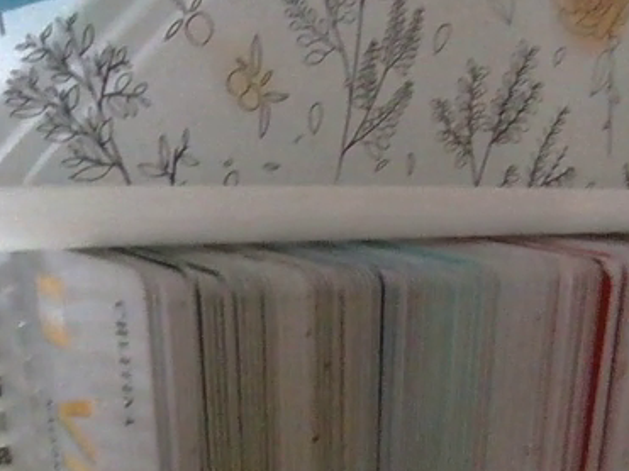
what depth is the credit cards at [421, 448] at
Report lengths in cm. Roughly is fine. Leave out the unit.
10
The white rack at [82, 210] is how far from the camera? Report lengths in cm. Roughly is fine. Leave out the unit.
9
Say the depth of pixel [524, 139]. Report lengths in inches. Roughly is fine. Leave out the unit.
7
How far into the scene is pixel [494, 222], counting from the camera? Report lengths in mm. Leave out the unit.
120
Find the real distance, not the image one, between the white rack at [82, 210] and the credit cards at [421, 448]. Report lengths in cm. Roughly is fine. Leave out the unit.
6
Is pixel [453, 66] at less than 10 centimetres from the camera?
no
